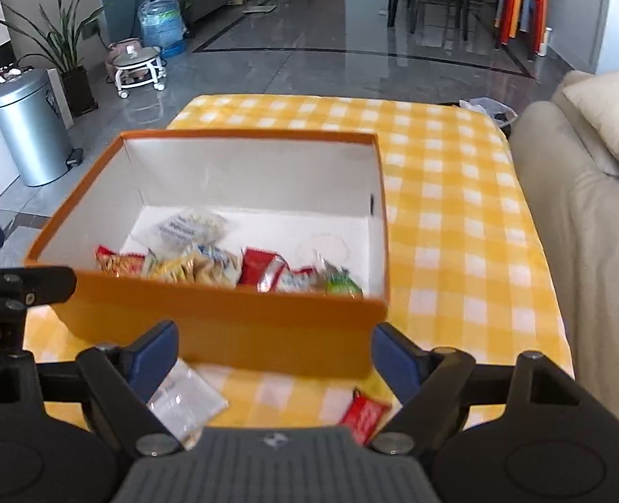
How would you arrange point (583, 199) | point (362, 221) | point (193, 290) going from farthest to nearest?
point (583, 199) → point (362, 221) → point (193, 290)

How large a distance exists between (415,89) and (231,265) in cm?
169.4

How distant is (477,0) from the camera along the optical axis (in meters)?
3.473

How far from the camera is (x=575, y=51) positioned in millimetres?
1859

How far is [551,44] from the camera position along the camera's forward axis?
7.170 feet

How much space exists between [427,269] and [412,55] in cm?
212.7

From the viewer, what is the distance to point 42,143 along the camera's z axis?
1155mm

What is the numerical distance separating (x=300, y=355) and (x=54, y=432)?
0.848ft

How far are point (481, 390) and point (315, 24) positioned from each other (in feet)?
9.799

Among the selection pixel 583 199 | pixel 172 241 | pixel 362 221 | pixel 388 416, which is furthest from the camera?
pixel 583 199

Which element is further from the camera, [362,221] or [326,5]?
[326,5]

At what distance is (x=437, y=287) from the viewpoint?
39.8 centimetres

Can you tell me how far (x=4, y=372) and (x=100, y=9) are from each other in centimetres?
187.9

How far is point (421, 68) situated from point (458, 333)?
6.462 ft

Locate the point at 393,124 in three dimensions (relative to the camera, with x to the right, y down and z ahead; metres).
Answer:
(0.140, -0.207, 0.631)

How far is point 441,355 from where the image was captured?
95 mm

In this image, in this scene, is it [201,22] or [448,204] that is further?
[201,22]

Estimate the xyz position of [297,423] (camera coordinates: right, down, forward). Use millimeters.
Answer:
(-8, 138, 303)

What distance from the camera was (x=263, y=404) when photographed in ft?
1.033

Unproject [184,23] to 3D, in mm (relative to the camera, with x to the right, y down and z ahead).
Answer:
(-808, -1514, 2279)

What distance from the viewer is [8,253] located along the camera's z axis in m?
0.990

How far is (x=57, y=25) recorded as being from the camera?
145.4 centimetres

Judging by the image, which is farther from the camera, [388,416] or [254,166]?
[254,166]
